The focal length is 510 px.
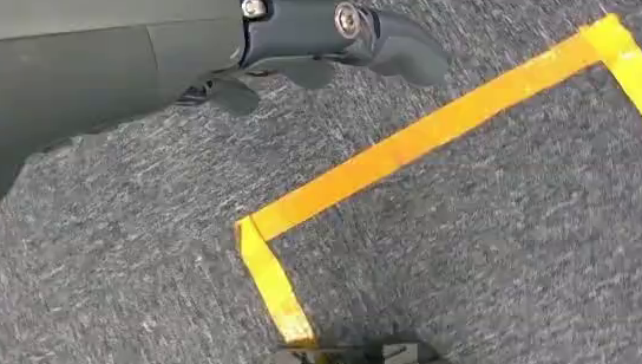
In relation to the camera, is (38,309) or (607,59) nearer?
(607,59)

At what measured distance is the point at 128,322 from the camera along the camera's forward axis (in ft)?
1.400

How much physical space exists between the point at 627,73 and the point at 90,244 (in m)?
0.434

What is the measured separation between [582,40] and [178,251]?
0.335 meters

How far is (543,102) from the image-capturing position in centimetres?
33.6

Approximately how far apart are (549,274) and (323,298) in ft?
0.521

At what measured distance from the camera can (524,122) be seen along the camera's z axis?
0.339 m

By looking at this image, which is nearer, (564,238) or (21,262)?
(564,238)

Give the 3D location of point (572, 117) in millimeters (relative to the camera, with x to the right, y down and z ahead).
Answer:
(166, -42, 329)

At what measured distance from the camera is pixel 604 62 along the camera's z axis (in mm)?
325

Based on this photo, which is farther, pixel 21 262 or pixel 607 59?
pixel 21 262

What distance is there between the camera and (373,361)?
350 millimetres

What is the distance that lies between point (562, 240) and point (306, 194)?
0.182 metres

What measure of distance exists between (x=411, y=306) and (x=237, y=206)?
154 millimetres

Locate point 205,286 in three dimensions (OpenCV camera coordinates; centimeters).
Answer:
(-9.2, 8.4, 40.6)

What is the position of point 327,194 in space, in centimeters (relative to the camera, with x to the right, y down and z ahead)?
(0.5, 1.0, 37.9)

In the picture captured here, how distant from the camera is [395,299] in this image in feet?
1.179

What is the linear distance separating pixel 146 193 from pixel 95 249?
72 millimetres

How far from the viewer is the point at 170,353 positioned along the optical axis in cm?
41.3

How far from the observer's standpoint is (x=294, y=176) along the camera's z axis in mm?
388

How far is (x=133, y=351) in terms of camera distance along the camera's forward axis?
1.389ft
